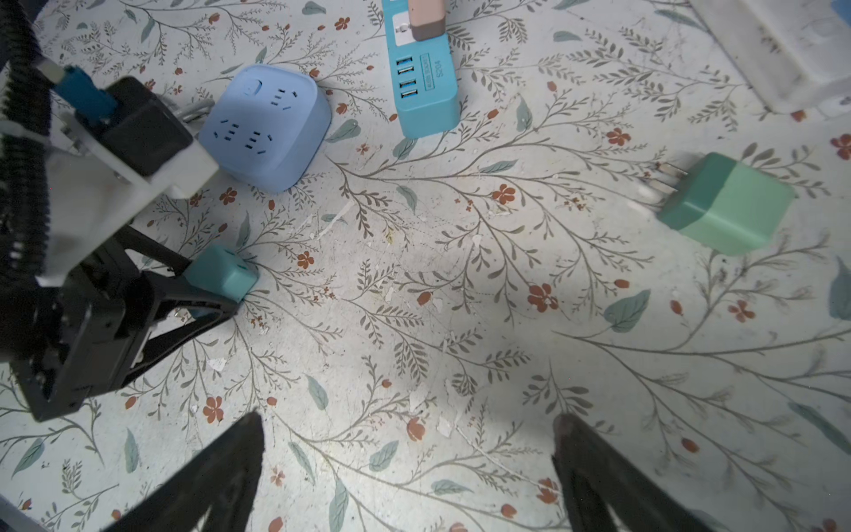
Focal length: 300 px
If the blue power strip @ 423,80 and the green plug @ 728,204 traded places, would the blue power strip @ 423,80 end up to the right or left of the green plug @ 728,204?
right
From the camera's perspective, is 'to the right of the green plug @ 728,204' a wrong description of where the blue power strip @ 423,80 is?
yes
